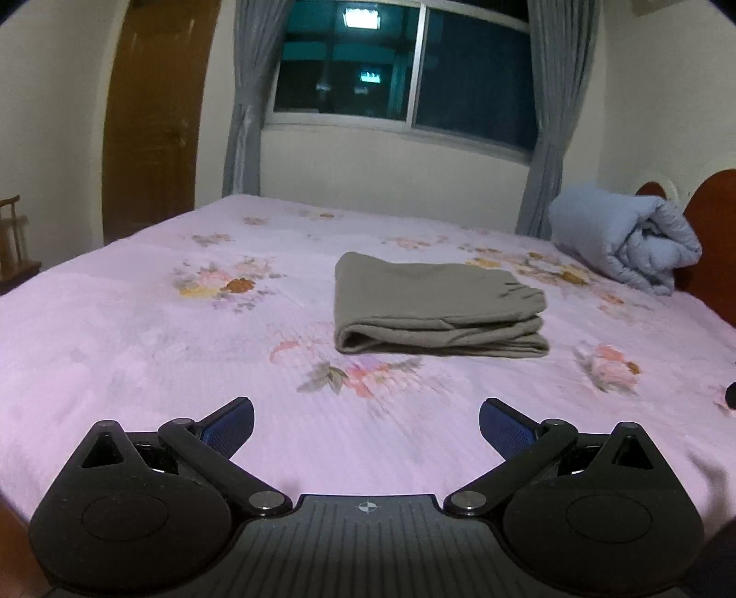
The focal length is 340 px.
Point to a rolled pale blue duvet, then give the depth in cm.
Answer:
(621, 239), 86.3 cm

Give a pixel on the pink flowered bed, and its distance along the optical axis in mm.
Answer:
(138, 331), 354 mm

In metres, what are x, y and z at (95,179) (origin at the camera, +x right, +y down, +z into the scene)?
(-1.891, -0.974, 1.664)

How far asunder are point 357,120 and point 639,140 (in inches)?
62.21

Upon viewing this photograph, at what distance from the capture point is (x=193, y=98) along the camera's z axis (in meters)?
1.52

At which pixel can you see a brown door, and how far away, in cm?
[151,115], 154.1 cm

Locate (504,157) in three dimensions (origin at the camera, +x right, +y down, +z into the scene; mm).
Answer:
(773, -938, 1719)

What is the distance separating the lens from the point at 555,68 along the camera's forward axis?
135.0 centimetres

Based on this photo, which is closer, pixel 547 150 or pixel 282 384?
pixel 282 384

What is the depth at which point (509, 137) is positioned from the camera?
1.70m

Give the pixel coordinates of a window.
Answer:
[405, 64]

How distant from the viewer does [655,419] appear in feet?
0.99

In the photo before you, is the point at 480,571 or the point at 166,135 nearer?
the point at 480,571

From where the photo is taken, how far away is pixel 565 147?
1.58 m

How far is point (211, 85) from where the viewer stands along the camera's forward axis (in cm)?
149.9

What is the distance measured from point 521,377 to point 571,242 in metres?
1.09

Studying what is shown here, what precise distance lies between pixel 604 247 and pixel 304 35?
6.289 feet

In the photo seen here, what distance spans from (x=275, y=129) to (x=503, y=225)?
55.77 inches

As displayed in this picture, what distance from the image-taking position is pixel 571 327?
20.85 inches

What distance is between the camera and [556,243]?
1.35 meters

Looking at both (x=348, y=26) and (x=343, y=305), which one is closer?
(x=343, y=305)
